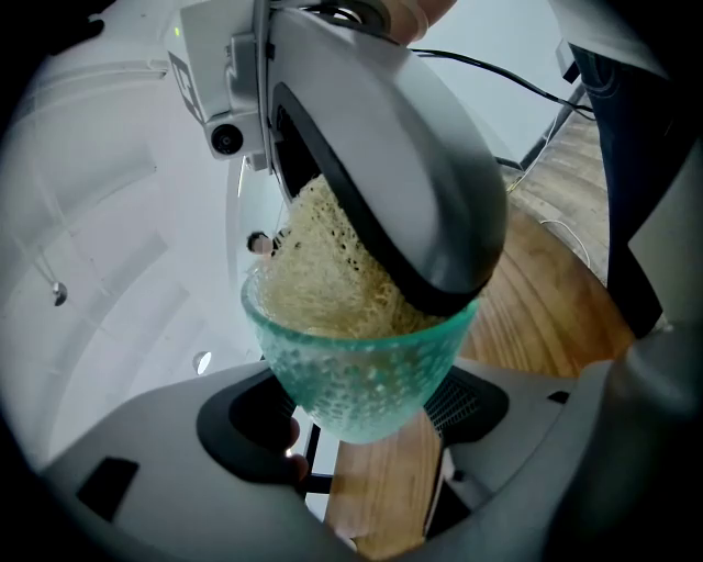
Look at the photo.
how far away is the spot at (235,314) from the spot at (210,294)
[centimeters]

About 66.8 centimeters apart.

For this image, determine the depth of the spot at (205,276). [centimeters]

That's 233.0 centimeters.

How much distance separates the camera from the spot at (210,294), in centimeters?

268.3 centimeters, roughly.

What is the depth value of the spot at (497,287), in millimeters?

Its depth is about 235 millimeters.

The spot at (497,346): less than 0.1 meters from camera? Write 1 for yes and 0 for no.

0

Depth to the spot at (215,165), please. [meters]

Roughly 1.157 meters from the viewpoint.

